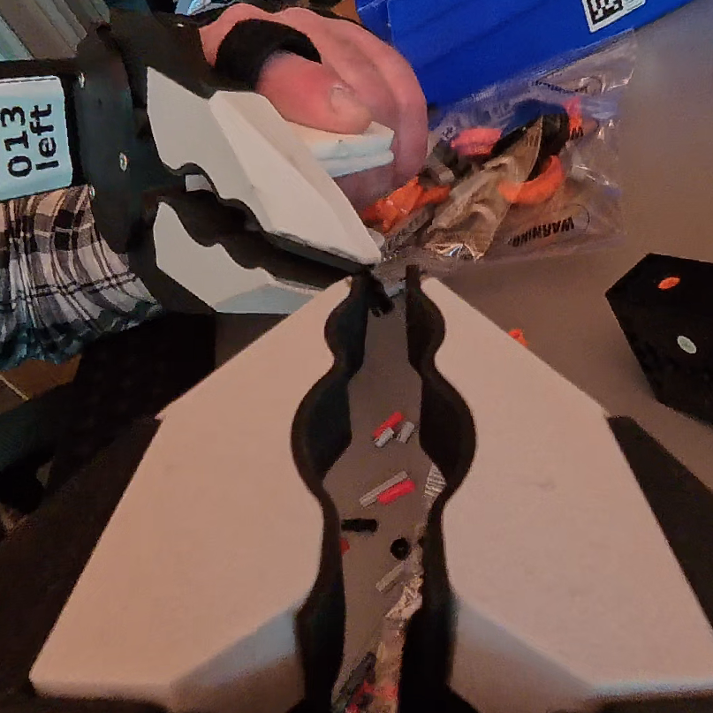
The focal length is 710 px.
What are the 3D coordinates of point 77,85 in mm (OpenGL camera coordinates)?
(-98, 97, -256)

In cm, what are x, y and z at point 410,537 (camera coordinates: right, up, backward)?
(2.3, -7.3, -28.8)

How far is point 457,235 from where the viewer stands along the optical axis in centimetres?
36.5

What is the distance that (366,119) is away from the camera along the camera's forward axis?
0.20 m

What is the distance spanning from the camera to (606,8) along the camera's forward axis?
46.9 centimetres

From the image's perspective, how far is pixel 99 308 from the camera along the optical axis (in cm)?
47.1

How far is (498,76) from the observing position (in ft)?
1.60

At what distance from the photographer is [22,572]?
7.5cm

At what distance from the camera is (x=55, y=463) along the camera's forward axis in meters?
0.41

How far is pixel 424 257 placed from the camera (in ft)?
1.24

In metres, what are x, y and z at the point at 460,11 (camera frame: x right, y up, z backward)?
(0.069, 0.223, -0.452)

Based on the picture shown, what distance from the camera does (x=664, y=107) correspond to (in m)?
0.41
